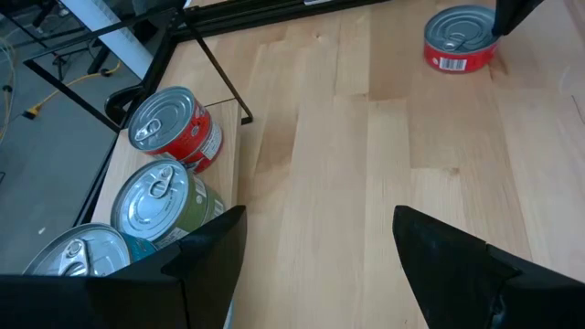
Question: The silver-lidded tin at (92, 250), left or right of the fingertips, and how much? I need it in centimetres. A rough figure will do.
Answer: 14 to the left

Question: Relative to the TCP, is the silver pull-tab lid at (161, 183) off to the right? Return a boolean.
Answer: false

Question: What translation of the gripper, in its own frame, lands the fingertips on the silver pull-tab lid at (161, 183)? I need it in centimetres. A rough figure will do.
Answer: 14 to the left, then 5 down, then 16 forward

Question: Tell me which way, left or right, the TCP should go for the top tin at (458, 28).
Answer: right

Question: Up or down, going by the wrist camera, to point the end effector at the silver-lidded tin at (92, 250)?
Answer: down

